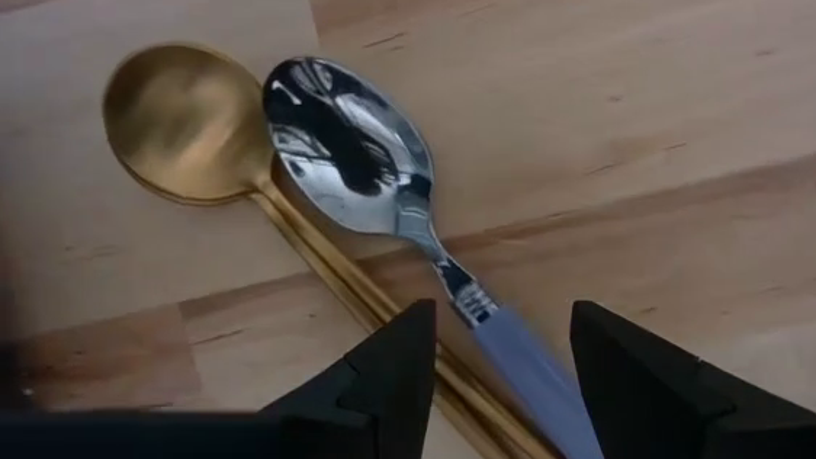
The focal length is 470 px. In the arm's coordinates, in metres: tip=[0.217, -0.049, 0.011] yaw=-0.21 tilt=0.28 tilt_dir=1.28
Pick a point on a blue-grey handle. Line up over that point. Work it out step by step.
Blue-grey handle: pixel (543, 385)
Spot straight below the gripper: (503, 308)
Offset right in the image ~ 0.011 m
Offset up in the image ~ -0.022 m
Image right, in the arm's axes = (cos(yaw), sin(yaw)) = (cos(-0.21), sin(-0.21)) = (0.978, -0.208)
Image up, in the arm's axes = (-sin(yaw), cos(yaw)) = (0.208, 0.978)
Move = offset right * image right + offset up * image up = 0.011 * (0.978, -0.208) + (-0.022) * (0.208, 0.978) = (0.006, -0.024) m
New position = tip + move = (0.217, -0.049) + (0.006, -0.024) = (0.223, -0.073) m
Length of the move = sqrt(0.006**2 + (-0.024)**2) = 0.025 m
Lined up before moving (within 0.02 m)? 0.025 >= 0.02, so no
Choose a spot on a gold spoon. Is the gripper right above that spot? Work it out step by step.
Gold spoon: pixel (182, 99)
Spot straight below the gripper: (503, 308)
Offset right in the image ~ -0.081 m
Offset up in the image ~ 0.053 m
Image right, in the arm's axes = (cos(yaw), sin(yaw)) = (cos(-0.21), sin(-0.21)) = (0.978, -0.208)
Image up, in the arm's axes = (-sin(yaw), cos(yaw)) = (0.208, 0.978)
Move = offset right * image right + offset up * image up = -0.081 * (0.978, -0.208) + 0.053 * (0.208, 0.978) = (-0.068, 0.069) m
New position = tip + move = (0.217, -0.049) + (-0.068, 0.069) = (0.149, 0.020) m
Length of the move = sqrt((-0.068)**2 + 0.069**2) = 0.097 m
Lined up (within 0.02 m)? 0.097 >= 0.02, so no
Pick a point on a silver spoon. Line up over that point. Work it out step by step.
Silver spoon: pixel (353, 151)
Spot straight below the gripper: (503, 308)
Offset right in the image ~ -0.038 m
Offset up in the image ~ 0.041 m
Image right, in the arm's axes = (cos(yaw), sin(yaw)) = (cos(-0.21), sin(-0.21)) = (0.978, -0.208)
Image up, in the arm's axes = (-sin(yaw), cos(yaw)) = (0.208, 0.978)
Move = offset right * image right + offset up * image up = -0.038 * (0.978, -0.208) + 0.041 * (0.208, 0.978) = (-0.029, 0.048) m
New position = tip + move = (0.217, -0.049) + (-0.029, 0.048) = (0.188, -0.001) m
Length of the move = sqrt((-0.029)**2 + 0.048**2) = 0.056 m
Lined up before moving (within 0.02 m)? 0.056 >= 0.02, so no
